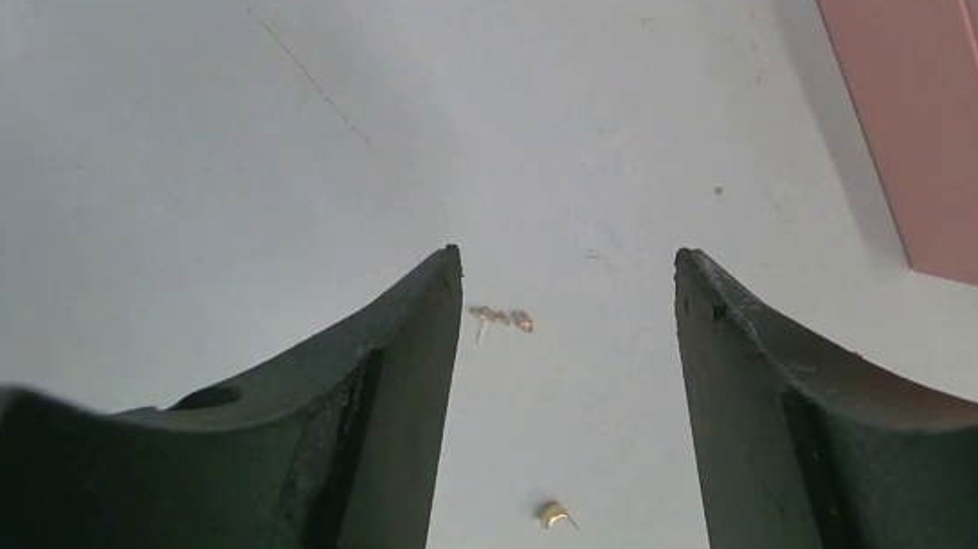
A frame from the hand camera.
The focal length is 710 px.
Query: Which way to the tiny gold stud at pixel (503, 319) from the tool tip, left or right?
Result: left
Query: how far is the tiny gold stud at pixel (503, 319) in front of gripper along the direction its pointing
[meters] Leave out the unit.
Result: 0.06
